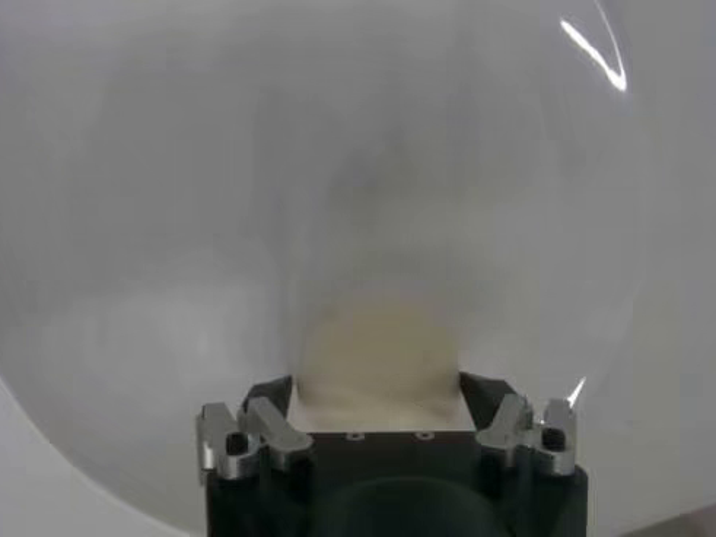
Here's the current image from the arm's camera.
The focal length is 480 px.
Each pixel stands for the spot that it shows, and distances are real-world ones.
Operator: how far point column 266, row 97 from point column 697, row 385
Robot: Around 0.309 m
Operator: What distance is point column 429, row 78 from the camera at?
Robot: Around 0.230 m
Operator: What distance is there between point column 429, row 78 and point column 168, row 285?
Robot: Around 0.154 m
